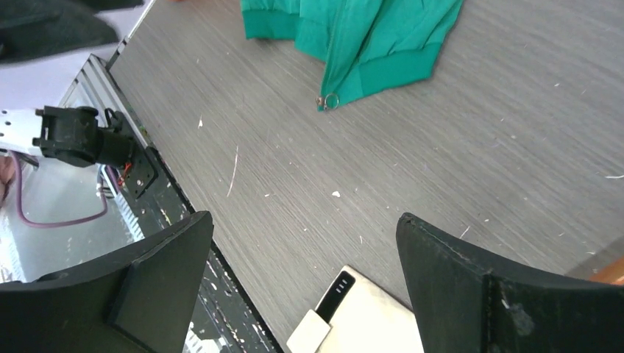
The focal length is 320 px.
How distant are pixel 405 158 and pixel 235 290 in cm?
29.8

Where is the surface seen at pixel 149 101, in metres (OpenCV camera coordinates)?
(-0.309, -0.154, 0.615)

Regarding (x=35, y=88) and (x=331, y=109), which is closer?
(x=331, y=109)

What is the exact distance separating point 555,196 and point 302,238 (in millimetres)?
278

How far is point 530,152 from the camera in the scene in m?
0.318

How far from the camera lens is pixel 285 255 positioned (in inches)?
16.86

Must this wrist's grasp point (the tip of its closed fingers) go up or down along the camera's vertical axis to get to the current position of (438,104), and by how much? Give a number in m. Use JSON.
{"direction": "up", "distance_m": 0.106}

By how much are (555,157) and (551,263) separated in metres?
0.103

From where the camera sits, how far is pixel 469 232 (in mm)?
333

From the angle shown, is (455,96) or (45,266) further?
(45,266)

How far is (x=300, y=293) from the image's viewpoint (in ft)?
1.343

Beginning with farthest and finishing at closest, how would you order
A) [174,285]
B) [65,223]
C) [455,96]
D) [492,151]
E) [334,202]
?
1. [65,223]
2. [334,202]
3. [455,96]
4. [492,151]
5. [174,285]

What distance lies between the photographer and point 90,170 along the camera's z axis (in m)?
0.665

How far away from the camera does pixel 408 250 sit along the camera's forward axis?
0.133 meters

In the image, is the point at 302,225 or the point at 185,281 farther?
the point at 302,225

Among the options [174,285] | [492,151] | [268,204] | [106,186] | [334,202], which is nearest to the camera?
[174,285]

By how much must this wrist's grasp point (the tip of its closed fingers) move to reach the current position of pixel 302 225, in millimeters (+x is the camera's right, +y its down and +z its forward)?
(-5, 42, 274)

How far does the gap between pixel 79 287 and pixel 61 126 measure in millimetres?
547

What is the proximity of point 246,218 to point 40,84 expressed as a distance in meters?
0.641

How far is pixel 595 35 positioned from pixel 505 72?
0.261ft

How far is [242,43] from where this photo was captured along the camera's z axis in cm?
52.2

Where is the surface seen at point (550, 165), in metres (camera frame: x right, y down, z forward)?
(0.237, -0.014, 0.309)

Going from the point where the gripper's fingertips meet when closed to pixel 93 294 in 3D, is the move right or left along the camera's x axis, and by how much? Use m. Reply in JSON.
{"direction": "left", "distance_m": 0.043}

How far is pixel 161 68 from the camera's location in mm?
612

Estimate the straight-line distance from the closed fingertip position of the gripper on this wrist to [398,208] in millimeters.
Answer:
245

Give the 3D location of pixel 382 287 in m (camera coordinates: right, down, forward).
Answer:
(0.085, 0.123, 0.364)

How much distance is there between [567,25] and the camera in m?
0.319
